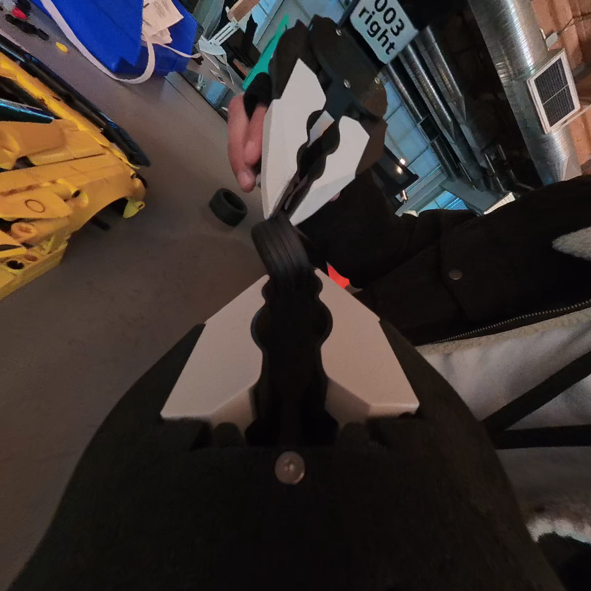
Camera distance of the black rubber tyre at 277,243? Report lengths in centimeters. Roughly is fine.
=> 12
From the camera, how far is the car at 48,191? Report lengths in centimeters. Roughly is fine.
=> 11
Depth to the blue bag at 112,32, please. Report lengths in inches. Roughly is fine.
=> 12
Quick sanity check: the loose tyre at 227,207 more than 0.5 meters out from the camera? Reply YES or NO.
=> NO
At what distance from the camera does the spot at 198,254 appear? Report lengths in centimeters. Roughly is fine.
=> 24
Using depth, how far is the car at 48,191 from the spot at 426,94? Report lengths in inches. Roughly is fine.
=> 271
